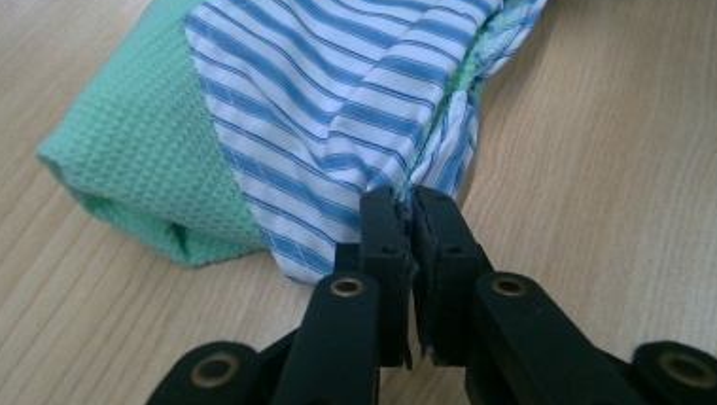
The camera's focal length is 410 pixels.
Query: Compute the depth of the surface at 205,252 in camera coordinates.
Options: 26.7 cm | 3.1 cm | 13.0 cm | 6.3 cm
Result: 13.0 cm
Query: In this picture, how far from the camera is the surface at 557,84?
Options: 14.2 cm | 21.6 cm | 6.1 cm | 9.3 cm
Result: 14.2 cm
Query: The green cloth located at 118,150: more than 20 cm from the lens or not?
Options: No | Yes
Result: No
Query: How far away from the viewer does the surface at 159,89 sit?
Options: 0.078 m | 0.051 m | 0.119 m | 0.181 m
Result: 0.119 m
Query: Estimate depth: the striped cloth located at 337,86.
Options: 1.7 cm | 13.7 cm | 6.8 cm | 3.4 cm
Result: 13.7 cm
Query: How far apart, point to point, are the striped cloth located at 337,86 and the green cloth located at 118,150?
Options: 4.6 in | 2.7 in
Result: 2.7 in
